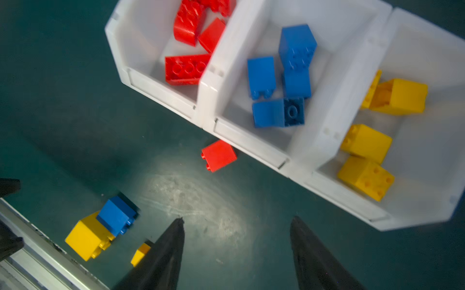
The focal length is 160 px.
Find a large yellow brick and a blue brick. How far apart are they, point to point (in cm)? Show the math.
Large yellow brick: at (89, 238), depth ≈ 20.7 cm
Blue brick: at (262, 79), depth ≈ 20.0 cm
Difference in the image plane ≈ 28.7 cm
Depth difference = 20.7 − 20.0 = 0.7 cm
Total distance = √(difference in the image plane² + depth difference²) = √(28.7² + 0.7²) = 28.7 cm
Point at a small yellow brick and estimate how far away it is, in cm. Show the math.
Position in the image: (365, 176)
Opposite edges: (357, 189), (375, 163)
Span in pixels = √((375 − 357)² + (189 − 163)²) = 32 px
Real span ≈ 3.4 cm
Depth = focal length × real span ÷ span in pixels = 160 × 3.4 ÷ 32 = 17.0 cm
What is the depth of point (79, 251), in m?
0.206
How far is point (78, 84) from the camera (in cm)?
24.6
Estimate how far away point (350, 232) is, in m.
0.223
